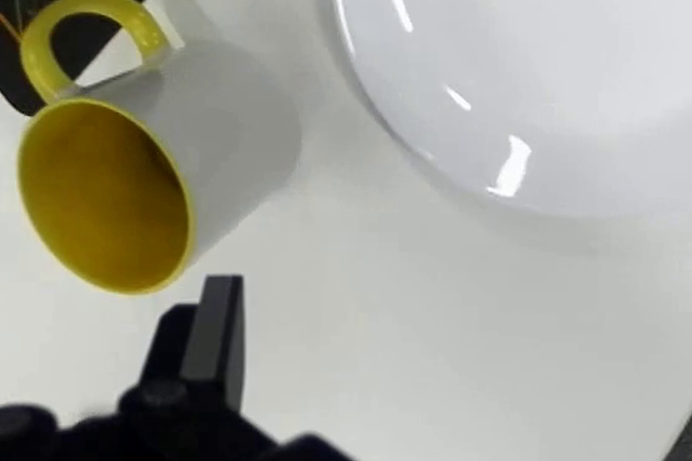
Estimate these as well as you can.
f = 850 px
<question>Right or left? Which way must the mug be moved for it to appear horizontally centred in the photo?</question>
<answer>right</answer>
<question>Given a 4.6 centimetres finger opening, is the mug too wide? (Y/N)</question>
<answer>Y</answer>
